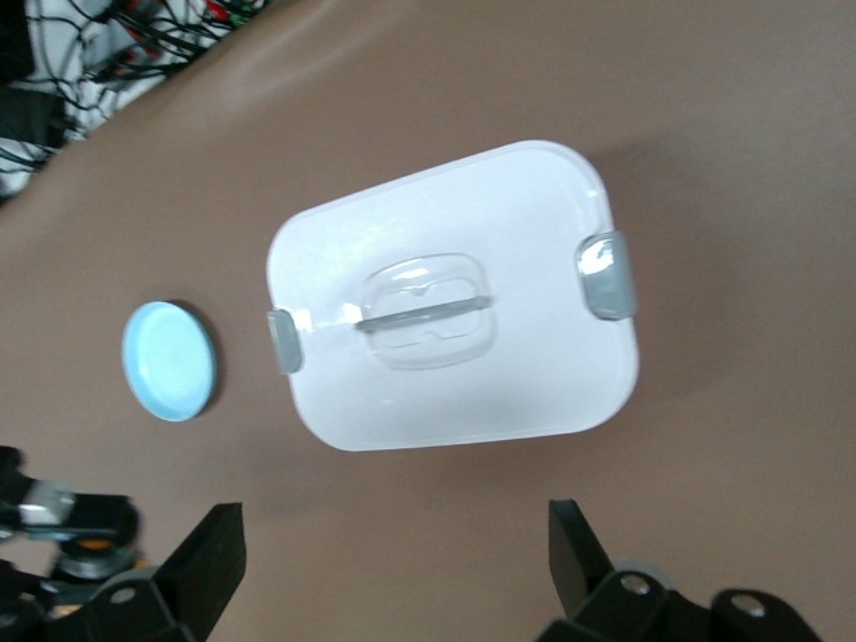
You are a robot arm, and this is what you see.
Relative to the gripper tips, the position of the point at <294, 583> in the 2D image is lower.
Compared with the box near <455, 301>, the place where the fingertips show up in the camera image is lower.
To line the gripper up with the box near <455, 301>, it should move 3.4 cm right and 4.5 cm up.
